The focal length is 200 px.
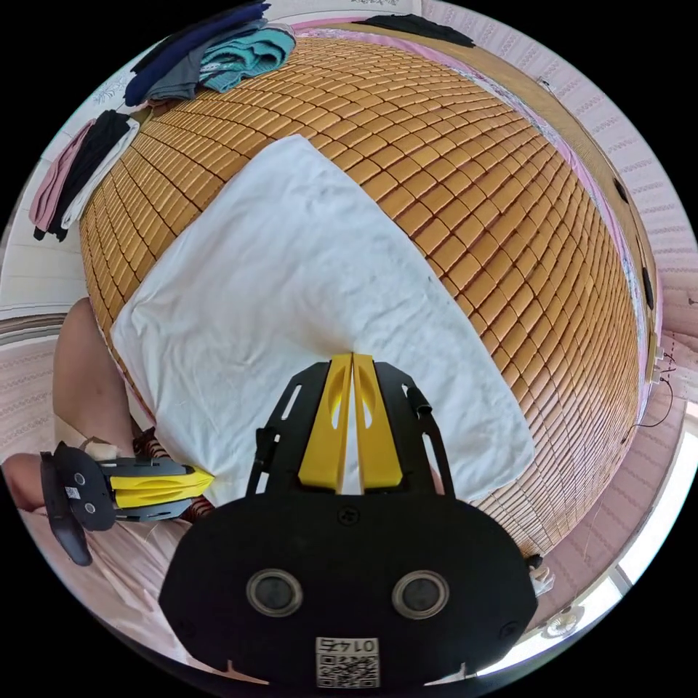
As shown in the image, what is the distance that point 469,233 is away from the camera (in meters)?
0.16

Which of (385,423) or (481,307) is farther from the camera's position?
(481,307)

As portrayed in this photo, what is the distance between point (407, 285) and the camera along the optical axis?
16.1 cm

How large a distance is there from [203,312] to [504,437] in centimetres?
33.6

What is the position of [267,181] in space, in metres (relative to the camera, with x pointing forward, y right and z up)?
(0.140, -0.076, 0.161)

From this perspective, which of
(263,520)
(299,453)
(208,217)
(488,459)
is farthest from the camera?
(488,459)

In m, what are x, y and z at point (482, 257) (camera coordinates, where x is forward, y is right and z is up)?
(0.162, 0.130, 0.096)

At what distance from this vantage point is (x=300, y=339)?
0.16 m

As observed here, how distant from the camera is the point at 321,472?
0.06 m

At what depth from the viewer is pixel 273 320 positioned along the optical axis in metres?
0.16

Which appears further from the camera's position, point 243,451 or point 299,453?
point 243,451

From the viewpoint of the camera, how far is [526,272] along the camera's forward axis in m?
0.16

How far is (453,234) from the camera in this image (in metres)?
0.16

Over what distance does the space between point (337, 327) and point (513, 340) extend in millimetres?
180

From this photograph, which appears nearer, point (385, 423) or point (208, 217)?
point (385, 423)

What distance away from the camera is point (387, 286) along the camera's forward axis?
0.528 ft

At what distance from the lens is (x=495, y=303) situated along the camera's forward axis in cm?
16.7

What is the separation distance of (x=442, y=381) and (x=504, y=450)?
0.431 ft

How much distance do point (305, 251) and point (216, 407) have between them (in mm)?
165

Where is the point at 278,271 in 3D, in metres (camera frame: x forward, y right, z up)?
(0.156, -0.060, 0.069)

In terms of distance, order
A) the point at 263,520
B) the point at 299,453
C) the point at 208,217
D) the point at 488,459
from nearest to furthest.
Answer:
the point at 263,520
the point at 299,453
the point at 208,217
the point at 488,459

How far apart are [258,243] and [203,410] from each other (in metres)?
0.17

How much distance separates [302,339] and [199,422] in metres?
0.14
